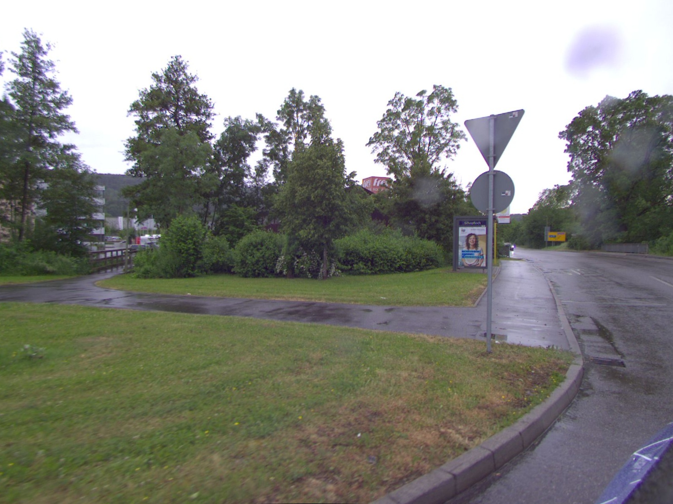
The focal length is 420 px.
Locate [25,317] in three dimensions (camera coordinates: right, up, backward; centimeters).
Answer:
(-649, -132, -835)

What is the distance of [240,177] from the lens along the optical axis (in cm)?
3306

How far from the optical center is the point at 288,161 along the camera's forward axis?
18.1m

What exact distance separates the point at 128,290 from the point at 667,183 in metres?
63.4

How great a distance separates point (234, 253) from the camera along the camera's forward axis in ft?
64.8

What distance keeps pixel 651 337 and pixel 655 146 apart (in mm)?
58320

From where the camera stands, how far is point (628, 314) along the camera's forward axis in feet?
32.9

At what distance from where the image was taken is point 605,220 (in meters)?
64.1

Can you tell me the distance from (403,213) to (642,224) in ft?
131

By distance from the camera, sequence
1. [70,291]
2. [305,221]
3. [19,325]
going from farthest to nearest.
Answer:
[305,221], [70,291], [19,325]

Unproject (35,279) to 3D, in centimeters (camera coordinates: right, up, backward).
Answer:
(-1372, -120, -1823)

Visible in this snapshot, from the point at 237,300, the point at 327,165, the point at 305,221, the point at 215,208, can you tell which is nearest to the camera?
the point at 237,300

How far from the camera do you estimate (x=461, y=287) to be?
13764 millimetres

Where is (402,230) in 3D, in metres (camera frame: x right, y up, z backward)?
(4.44, 1.39, -28.59)

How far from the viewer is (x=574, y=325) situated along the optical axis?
8759 mm

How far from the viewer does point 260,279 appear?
691 inches

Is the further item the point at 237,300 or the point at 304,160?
the point at 304,160

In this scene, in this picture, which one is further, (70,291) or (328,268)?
(328,268)

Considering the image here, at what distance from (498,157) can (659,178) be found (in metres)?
61.5

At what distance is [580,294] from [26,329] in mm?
14616

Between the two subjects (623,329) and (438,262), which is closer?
(623,329)

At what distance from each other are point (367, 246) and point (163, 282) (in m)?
10.3

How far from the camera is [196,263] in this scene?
22.5 meters
